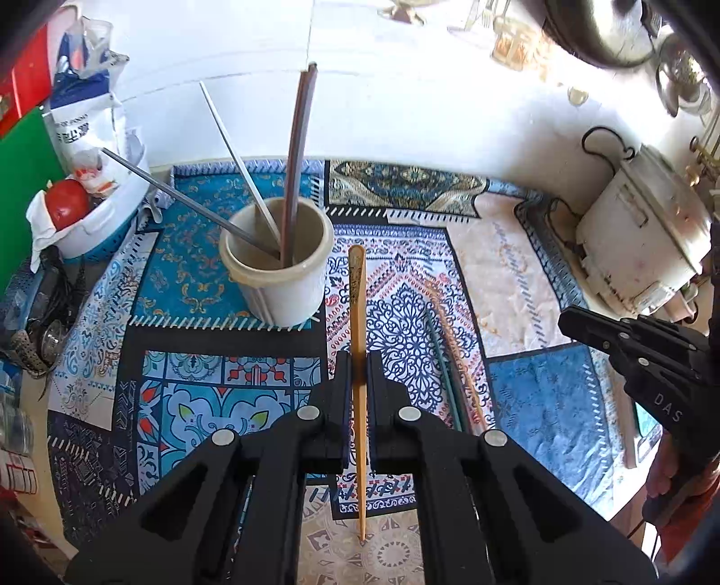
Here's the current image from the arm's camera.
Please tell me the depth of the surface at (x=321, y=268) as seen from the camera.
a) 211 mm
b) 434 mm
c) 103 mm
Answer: a
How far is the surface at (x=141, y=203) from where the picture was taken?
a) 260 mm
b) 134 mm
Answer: a
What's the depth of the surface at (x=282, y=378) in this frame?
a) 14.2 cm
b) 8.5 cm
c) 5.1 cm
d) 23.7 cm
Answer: d
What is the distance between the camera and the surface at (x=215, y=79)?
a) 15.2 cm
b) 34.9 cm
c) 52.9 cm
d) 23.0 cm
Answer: d
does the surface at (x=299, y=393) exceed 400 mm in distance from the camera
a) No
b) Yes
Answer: a
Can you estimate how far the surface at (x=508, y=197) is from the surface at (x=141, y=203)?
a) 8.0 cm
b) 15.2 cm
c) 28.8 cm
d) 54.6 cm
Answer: d
